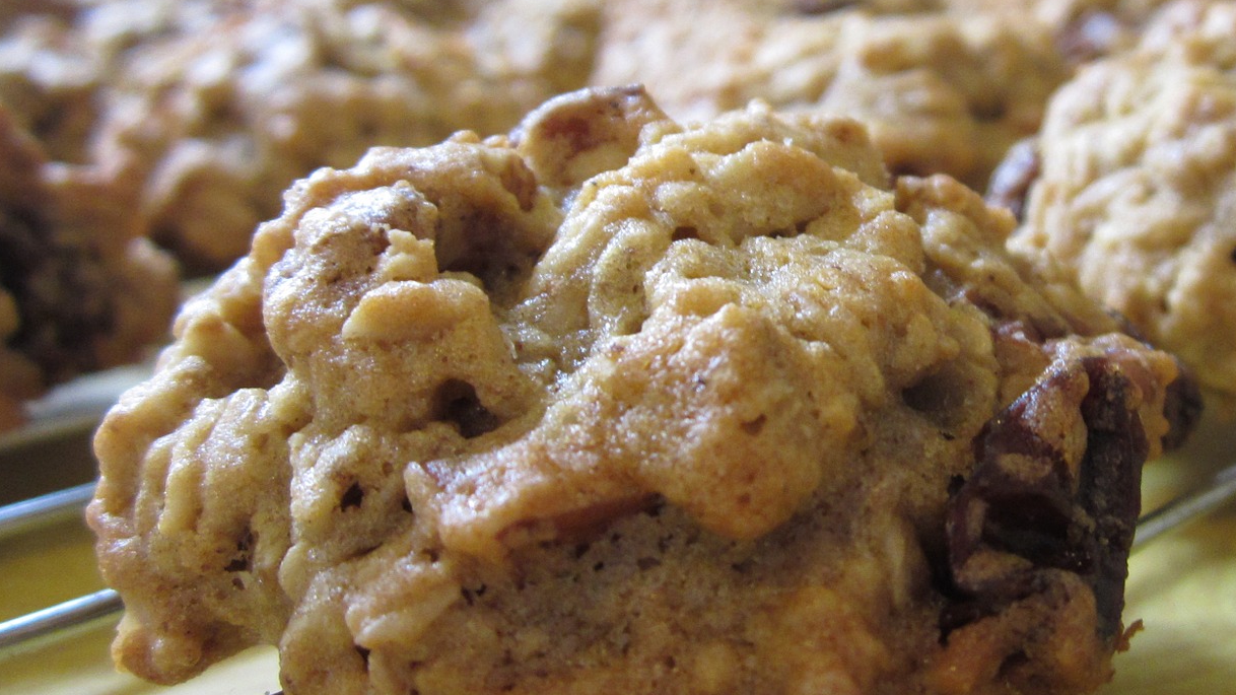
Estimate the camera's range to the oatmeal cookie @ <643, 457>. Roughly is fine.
9 cm
